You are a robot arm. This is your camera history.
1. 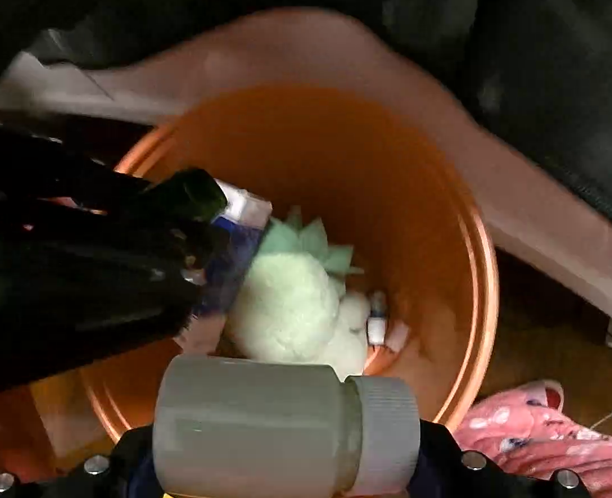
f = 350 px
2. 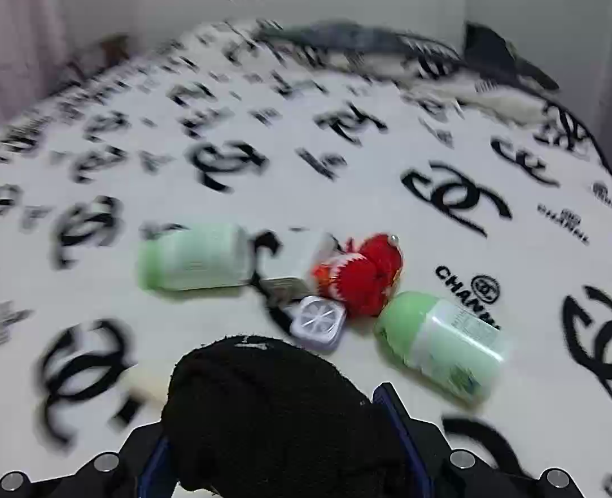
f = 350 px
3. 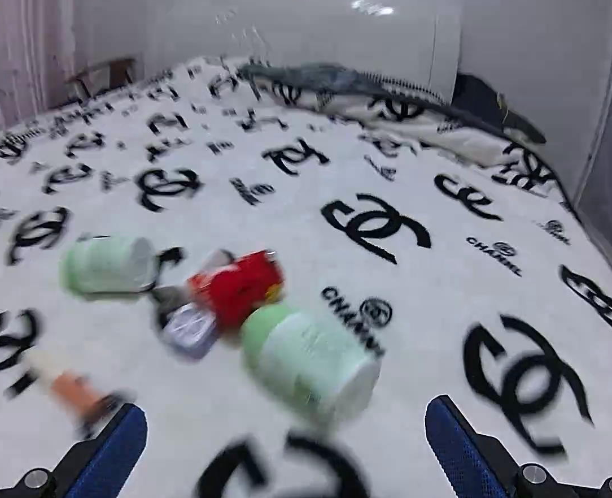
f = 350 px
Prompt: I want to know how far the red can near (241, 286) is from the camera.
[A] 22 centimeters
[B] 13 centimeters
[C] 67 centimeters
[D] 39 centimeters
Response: [A] 22 centimeters

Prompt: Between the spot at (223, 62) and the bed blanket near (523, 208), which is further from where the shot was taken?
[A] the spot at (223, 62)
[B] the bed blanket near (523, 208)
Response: [A] the spot at (223, 62)

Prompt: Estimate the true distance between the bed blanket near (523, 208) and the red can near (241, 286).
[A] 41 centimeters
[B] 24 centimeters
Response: [A] 41 centimeters

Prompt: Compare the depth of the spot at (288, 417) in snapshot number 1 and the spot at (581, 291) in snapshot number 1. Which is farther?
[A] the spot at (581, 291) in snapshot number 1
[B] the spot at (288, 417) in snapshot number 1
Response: [A] the spot at (581, 291) in snapshot number 1

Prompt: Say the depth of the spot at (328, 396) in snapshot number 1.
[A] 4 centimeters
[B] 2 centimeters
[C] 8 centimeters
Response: [C] 8 centimeters

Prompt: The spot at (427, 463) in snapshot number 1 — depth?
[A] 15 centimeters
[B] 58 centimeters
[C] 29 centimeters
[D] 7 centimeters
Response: [D] 7 centimeters

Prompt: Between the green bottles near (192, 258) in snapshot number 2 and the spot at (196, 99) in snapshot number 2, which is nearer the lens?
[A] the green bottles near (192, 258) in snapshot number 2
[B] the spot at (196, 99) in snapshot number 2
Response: [A] the green bottles near (192, 258) in snapshot number 2

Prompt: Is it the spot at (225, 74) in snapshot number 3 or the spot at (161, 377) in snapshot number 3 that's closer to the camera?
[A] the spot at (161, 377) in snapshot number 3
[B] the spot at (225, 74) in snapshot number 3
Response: [A] the spot at (161, 377) in snapshot number 3

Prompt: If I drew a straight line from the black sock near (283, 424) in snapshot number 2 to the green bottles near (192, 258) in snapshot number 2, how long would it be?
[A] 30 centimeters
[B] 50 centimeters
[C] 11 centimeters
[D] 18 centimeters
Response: [D] 18 centimeters

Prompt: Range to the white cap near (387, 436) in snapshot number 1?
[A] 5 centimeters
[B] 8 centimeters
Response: [B] 8 centimeters

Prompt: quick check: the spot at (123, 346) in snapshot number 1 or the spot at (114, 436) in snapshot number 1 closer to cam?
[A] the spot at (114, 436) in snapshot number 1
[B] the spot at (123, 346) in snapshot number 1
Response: [B] the spot at (123, 346) in snapshot number 1

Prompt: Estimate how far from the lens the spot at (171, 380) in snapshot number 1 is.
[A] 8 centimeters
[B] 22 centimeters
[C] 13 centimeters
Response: [A] 8 centimeters

